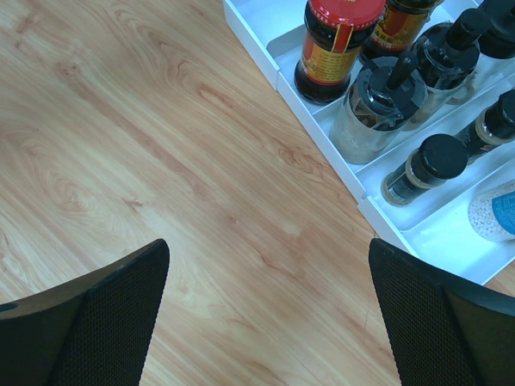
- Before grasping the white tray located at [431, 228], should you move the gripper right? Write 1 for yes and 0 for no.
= 1
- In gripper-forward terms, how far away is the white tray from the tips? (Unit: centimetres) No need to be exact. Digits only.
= 14
